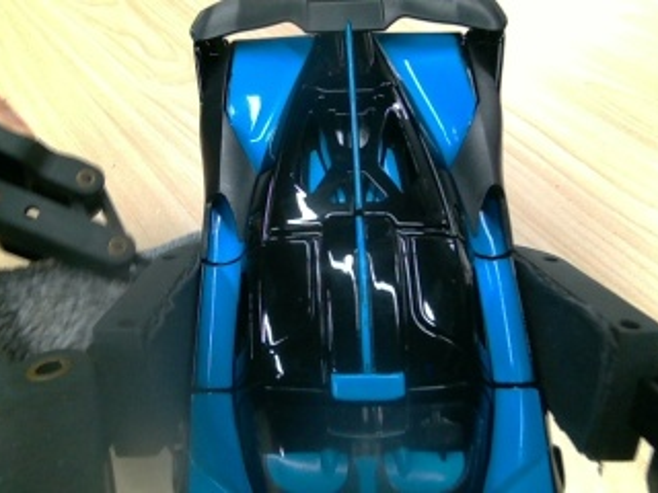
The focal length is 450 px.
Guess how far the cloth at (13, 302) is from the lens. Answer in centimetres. The camera sees the cloth at (13, 302) at a depth of 11.5 centimetres.
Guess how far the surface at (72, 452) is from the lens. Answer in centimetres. The camera sees the surface at (72, 452) at a depth of 4.6 centimetres.
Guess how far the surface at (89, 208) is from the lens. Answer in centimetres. The camera sees the surface at (89, 208) at a depth of 12.6 centimetres.
